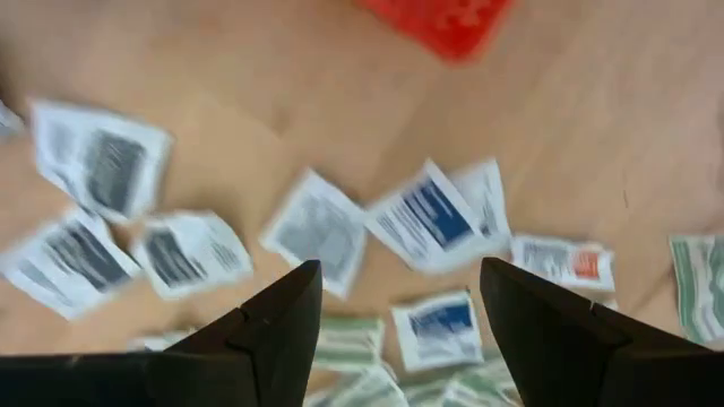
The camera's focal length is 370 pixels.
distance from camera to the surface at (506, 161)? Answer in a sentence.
It's 191 mm away.
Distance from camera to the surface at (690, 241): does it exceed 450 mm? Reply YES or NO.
NO
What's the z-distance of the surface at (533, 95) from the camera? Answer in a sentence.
The depth is 183 mm.
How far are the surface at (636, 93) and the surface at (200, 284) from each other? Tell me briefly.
About 248 mm.
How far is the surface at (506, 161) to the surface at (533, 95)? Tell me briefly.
Somewhere around 35 mm.
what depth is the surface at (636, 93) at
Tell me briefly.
186 mm or so.
